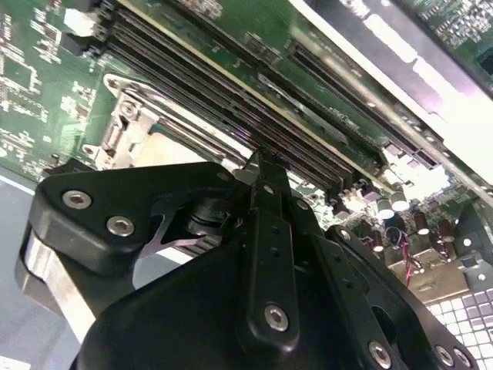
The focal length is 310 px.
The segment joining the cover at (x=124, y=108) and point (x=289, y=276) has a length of 12.3 centimeters.
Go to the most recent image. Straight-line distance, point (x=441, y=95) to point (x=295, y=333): 5.6 centimeters.
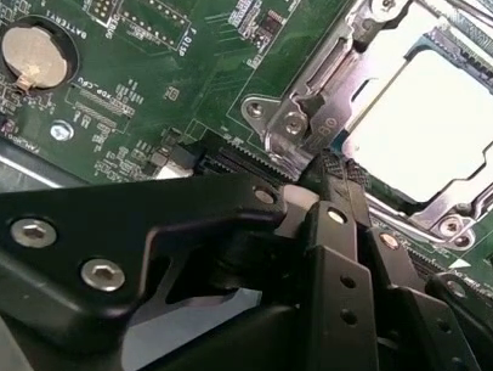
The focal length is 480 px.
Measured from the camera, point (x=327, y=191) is 13.4 centimeters away.
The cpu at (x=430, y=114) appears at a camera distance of 14.5 centimeters.
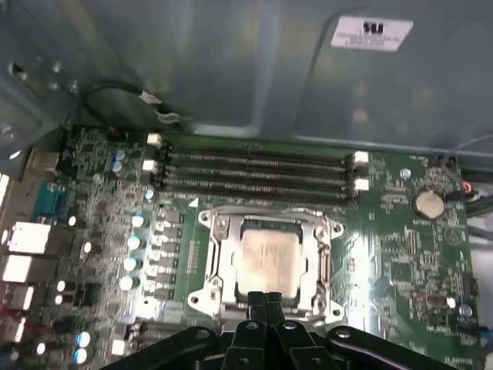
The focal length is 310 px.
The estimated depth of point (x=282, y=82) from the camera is 16.8 centimeters.
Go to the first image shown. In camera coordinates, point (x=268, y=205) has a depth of 10.8 centimeters.
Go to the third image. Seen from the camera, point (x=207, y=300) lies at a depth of 20.0 centimeters.
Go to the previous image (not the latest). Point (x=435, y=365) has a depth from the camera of 7.7 centimeters.
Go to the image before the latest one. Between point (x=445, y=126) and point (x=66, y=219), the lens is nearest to point (x=66, y=219).
